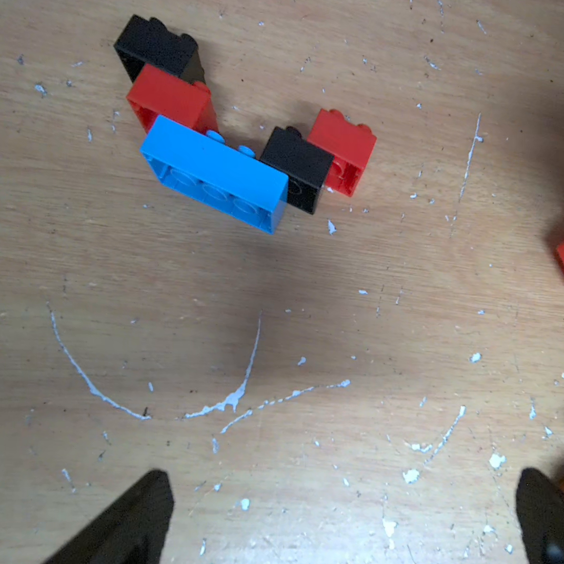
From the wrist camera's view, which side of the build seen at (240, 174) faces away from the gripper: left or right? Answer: left
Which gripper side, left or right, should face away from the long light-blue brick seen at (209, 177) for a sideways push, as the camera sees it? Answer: right
